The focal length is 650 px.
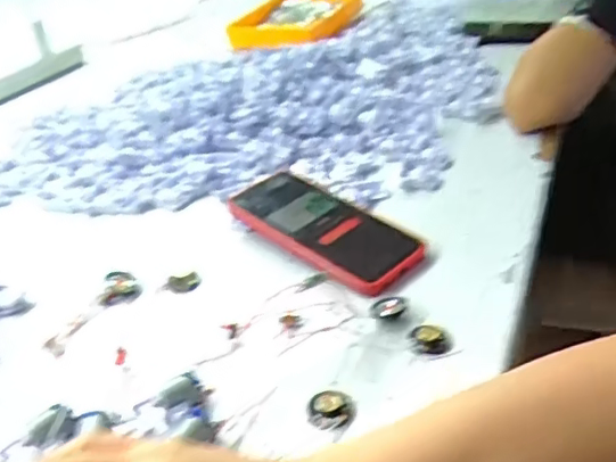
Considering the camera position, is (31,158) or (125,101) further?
(125,101)

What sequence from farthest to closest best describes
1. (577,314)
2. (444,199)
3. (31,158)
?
(577,314) → (31,158) → (444,199)

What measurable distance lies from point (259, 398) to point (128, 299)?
6.01 inches

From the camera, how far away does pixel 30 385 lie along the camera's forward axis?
1.412ft

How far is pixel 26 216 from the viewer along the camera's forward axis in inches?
24.27

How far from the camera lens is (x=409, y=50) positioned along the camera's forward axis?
2.810 feet

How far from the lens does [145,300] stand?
0.498 meters

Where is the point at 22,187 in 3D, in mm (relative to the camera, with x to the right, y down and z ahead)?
(-294, -45, 680)

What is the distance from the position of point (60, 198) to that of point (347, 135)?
0.943 ft

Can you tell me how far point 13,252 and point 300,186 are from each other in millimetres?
250

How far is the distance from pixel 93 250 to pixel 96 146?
0.185 m

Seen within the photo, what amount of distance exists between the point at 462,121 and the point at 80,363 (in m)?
0.453

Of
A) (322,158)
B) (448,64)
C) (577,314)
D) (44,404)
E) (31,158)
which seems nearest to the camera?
(44,404)

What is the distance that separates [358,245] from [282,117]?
0.802 feet

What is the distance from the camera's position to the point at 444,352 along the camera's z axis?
0.421m

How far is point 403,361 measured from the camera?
1.369 feet

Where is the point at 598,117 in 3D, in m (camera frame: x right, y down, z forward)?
(0.310, -0.121, 0.686)

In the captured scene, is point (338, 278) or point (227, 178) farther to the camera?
point (227, 178)

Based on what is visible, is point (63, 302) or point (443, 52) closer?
point (63, 302)

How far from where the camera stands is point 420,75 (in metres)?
0.790

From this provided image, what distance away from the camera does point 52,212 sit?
2.027ft

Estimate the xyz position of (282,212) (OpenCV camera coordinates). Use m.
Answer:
(-0.020, -0.015, 0.529)

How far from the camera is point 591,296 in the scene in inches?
35.60
